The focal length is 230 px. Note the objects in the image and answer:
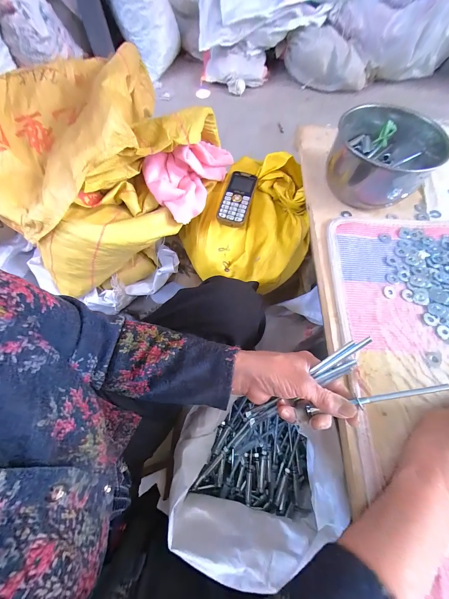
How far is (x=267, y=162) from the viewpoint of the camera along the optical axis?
49.7 centimetres

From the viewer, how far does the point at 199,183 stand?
46.3cm

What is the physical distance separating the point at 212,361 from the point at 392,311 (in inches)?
10.51

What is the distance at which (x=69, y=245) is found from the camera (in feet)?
1.375

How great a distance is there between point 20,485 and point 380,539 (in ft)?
0.932

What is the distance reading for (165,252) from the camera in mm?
533

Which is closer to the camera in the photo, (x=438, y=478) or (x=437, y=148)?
(x=438, y=478)

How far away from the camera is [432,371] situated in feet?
0.978

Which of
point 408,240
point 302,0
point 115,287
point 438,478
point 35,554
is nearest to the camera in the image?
point 35,554

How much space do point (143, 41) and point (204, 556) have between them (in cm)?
175.0

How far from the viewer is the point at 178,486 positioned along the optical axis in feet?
1.119

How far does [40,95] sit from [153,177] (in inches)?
10.46

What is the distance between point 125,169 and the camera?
414 millimetres

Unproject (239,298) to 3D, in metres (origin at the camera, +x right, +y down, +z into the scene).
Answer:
(0.024, -0.001, 0.369)

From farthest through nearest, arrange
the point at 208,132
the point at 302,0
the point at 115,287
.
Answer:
1. the point at 302,0
2. the point at 115,287
3. the point at 208,132

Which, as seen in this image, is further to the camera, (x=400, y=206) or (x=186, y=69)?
(x=186, y=69)

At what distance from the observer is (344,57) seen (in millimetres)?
1906

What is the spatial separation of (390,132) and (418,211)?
15.2 cm

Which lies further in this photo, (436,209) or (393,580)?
(436,209)

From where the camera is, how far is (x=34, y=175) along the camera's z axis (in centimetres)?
41.1

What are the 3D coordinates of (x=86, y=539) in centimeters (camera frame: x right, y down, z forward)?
(-12.1, 20.9, 20.1)

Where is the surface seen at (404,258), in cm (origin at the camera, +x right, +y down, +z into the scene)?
(28.6, -6.5, 36.6)

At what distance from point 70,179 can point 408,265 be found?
1.764 feet
